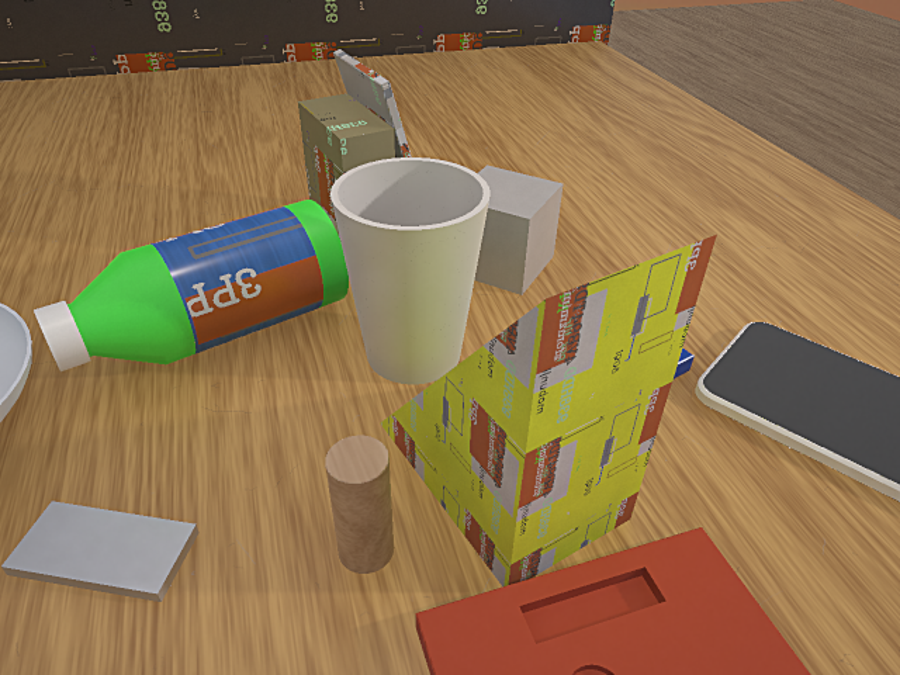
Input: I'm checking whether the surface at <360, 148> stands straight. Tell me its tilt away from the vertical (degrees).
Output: 0
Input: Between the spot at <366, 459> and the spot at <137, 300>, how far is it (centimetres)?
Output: 14.7
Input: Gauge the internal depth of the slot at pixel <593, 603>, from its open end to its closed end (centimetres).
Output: 0.6
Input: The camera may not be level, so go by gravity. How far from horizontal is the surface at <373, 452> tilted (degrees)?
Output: 0
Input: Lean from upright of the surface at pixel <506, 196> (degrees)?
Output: 90
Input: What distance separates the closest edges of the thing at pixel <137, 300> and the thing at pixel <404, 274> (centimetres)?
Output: 1.8
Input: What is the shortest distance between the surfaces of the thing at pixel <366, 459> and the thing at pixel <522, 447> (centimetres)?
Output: 2.5
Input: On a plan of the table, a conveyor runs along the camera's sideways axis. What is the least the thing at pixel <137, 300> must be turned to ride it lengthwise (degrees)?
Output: 36
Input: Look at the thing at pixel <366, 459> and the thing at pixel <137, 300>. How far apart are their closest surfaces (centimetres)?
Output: 12.0
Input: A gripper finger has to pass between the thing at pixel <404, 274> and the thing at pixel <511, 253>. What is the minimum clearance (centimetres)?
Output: 4.6
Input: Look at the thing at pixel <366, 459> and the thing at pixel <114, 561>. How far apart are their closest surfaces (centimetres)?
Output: 5.5
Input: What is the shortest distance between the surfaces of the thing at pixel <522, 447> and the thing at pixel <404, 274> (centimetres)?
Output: 1.1
